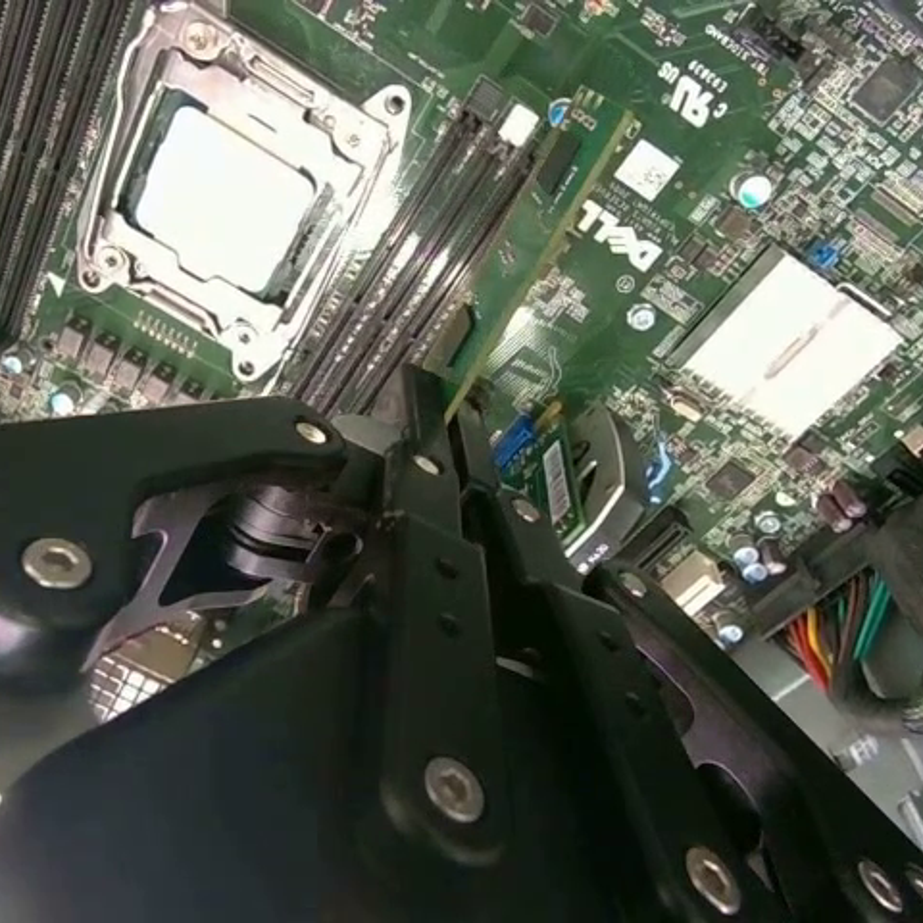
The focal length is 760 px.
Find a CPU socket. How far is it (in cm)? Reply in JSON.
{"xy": [235, 177], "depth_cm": 21.1}
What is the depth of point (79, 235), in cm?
23.1
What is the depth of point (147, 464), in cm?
8.9
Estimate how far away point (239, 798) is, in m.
0.062
